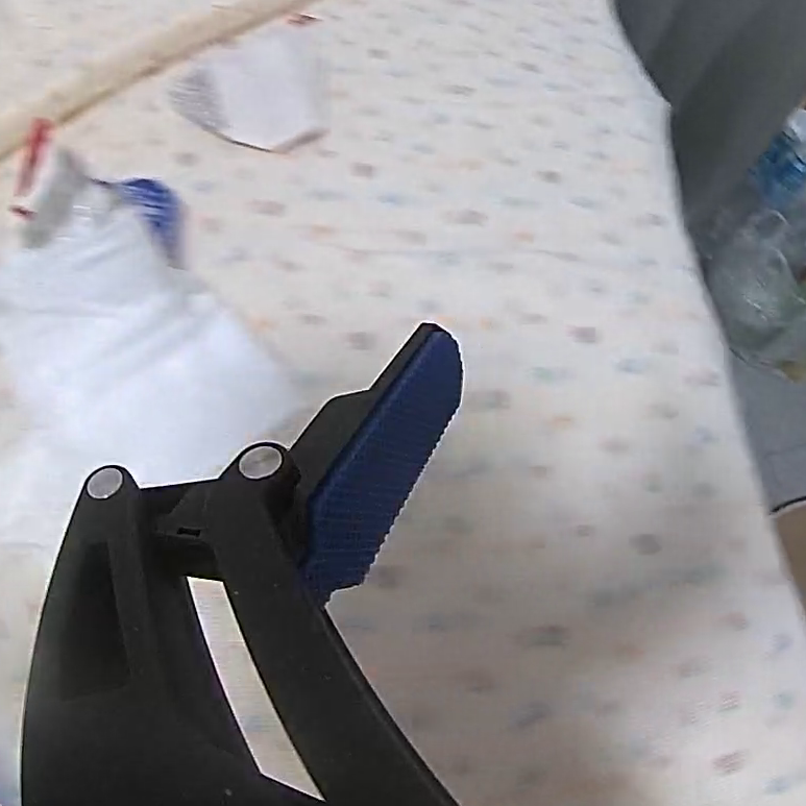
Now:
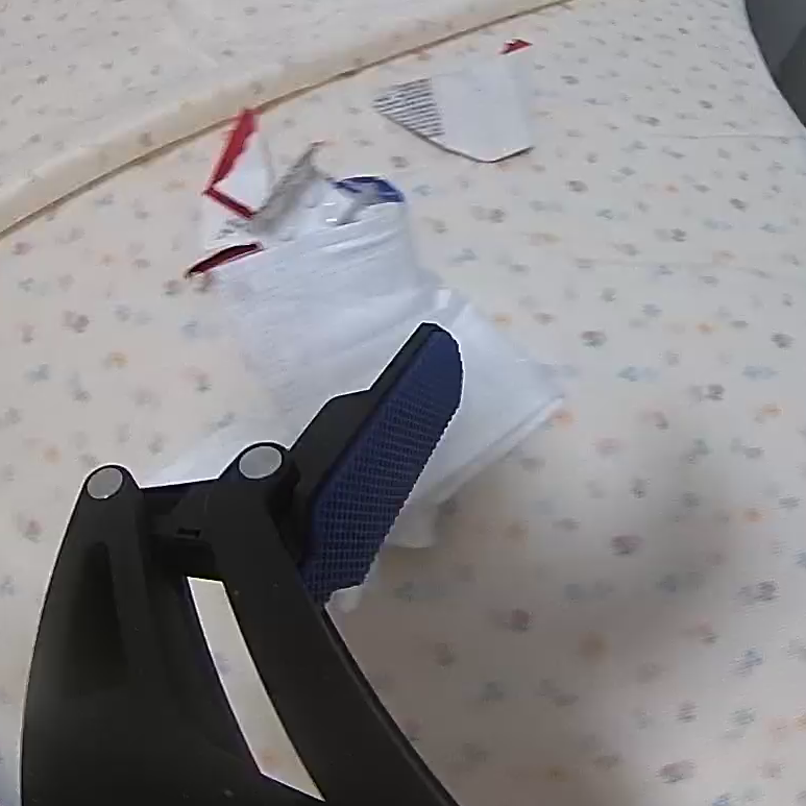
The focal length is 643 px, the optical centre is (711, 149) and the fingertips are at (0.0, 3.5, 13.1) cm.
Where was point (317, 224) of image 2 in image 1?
[76, 233]
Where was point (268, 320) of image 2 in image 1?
[31, 335]
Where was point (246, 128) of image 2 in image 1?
[40, 139]
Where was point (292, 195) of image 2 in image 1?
[62, 204]
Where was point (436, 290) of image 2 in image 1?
[191, 295]
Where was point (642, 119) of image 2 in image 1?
[452, 89]
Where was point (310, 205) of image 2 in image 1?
[79, 213]
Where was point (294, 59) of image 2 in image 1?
[91, 62]
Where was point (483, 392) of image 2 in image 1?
[227, 404]
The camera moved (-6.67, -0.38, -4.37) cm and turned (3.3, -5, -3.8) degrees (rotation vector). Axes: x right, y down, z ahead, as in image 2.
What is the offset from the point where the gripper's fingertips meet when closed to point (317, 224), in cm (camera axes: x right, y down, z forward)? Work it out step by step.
Same point in image 1: (76, 233)
Lens distortion: too large to triangulate
Depth ≈ 20.6 cm
Right of the camera ≈ -14.7 cm
Down from the camera ≈ 2.8 cm
From the fingertips = (right, down, depth) − fingertips = (-14.7, 2.8, 20.6) − (0.0, 3.5, 13.1) = (-14.7, -0.7, 7.5) cm
Between the fingers? no
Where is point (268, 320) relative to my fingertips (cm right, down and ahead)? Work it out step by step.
Same point in image 1: (31, 335)
Lens distortion: too large to triangulate
Depth ≈ 15.1 cm
Right of the camera ≈ -13.0 cm
Down from the camera ≈ 5.0 cm
From the fingertips = (right, down, depth) − fingertips = (-13.0, 5.0, 15.1) − (0.0, 3.5, 13.1) = (-13.0, 1.5, 2.0) cm
Between the fingers? no
